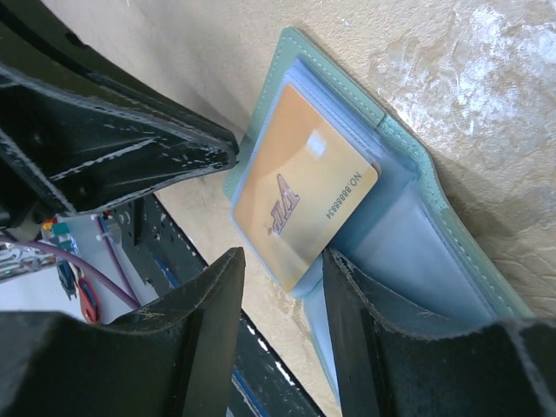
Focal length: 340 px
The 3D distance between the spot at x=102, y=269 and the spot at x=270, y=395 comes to 41.0 cm.
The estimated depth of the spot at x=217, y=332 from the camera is 9.3 cm.
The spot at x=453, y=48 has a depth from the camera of 10.0 cm.
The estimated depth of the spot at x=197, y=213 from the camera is 25.5 cm.
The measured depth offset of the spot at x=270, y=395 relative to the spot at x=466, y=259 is 14.0 cm.
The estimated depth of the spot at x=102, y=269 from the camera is 53.8 cm.
